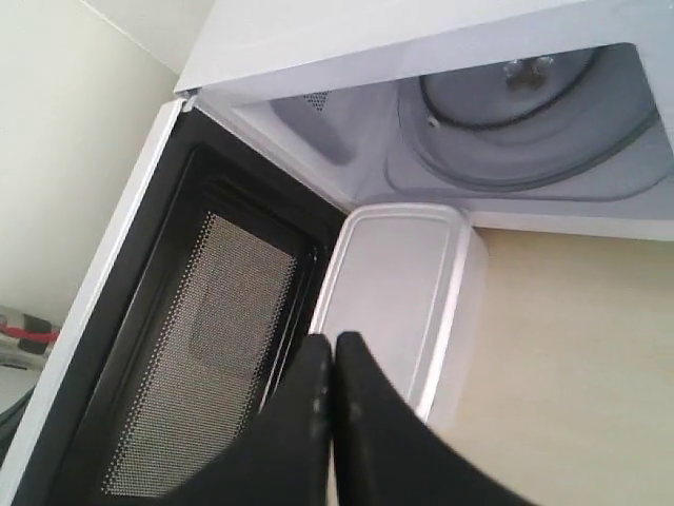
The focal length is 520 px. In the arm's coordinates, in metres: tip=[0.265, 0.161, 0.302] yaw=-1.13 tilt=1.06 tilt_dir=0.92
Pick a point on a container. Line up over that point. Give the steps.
Container: at (395, 295)
Spot straight below the gripper: (636, 481)
Offset right in the picture ≈ -0.137 m
Offset up in the picture ≈ 0.144 m
Picture right, in the arm's axes = (cos(yaw), sin(yaw)) = (cos(-1.13), sin(-1.13)) = (0.427, -0.904)
Picture up, in the arm's axes = (-sin(yaw), cos(yaw)) = (0.904, 0.427)
Move = offset right · picture right + offset up · picture up = -0.137 · (0.427, -0.904) + 0.144 · (0.904, 0.427) = (0.072, 0.185) m
Target = tip + move = (0.265, 0.161) + (0.072, 0.185) = (0.337, 0.346) m
Distance to move = √(0.072² + 0.185²) = 0.199 m
Lined up already (within 0.02 m)? 0.199 ≥ 0.02, so no
